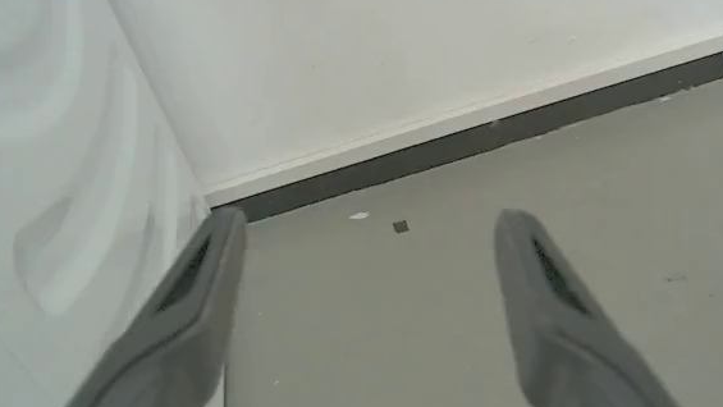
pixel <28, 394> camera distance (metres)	0.313
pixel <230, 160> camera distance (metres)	0.806
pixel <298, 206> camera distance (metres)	0.859
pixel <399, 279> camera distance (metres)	0.711
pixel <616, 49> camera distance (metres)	0.808
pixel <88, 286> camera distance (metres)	0.414
